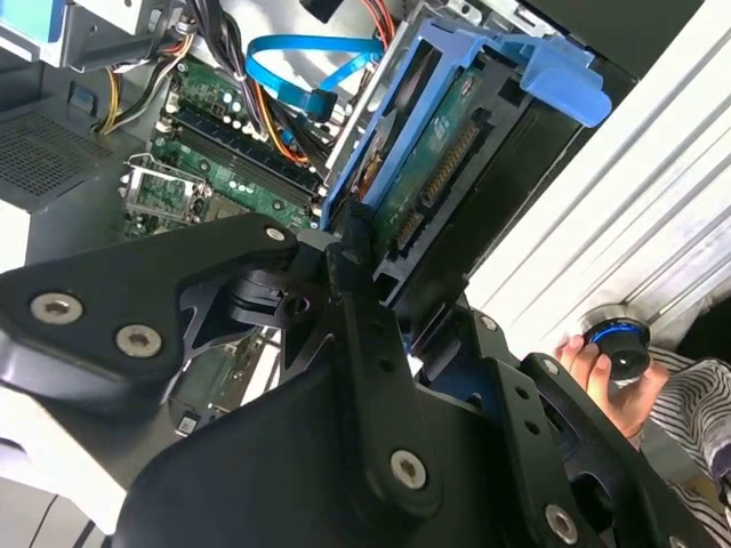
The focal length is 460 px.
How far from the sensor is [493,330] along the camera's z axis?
0.400ft

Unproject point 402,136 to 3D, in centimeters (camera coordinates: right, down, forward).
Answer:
(1.3, -4.3, 14.5)

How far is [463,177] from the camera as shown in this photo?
111 mm

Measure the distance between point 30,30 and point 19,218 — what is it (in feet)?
0.426

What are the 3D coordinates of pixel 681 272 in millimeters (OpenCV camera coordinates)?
(313, 0, 441)

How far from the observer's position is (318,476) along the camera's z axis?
6.4 cm

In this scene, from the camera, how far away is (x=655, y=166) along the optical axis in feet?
1.282

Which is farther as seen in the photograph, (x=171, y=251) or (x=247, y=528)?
(x=171, y=251)

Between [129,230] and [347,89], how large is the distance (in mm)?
268

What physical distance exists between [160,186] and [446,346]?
0.389 meters

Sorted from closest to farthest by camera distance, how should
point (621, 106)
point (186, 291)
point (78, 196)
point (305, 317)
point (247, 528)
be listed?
point (247, 528)
point (186, 291)
point (305, 317)
point (78, 196)
point (621, 106)

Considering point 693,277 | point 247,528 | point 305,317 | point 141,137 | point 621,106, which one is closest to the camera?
point 247,528

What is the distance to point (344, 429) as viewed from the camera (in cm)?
7.0

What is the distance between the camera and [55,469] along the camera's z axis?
0.064m

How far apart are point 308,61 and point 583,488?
1.205 feet

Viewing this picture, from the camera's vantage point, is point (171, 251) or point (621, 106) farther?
point (621, 106)

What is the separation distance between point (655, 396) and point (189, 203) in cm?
51.8

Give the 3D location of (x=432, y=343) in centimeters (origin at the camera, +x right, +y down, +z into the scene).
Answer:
(2.0, 2.0, 13.0)

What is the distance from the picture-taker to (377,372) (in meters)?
0.078

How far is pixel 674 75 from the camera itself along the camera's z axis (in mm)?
353

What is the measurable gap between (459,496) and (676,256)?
46.6 cm

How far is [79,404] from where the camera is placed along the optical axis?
0.063 meters

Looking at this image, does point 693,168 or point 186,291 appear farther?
point 693,168
